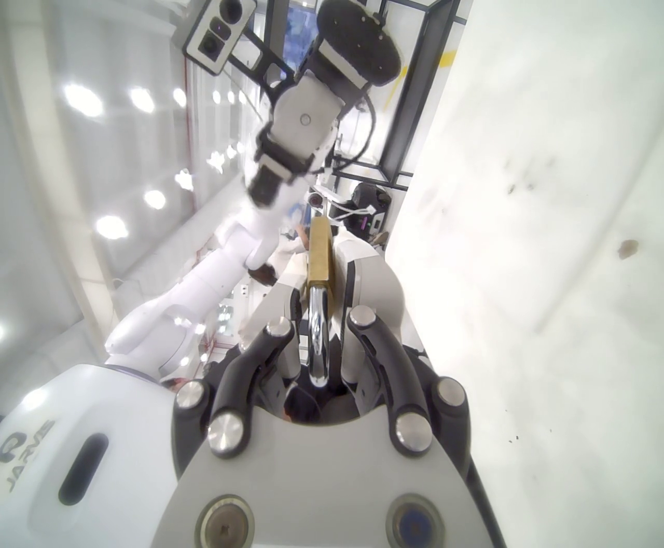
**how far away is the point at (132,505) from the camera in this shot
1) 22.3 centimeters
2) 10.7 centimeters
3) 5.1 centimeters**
1

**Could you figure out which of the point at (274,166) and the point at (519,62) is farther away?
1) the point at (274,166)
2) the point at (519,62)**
2

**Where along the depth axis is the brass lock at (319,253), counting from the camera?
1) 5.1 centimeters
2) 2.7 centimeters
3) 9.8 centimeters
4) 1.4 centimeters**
3

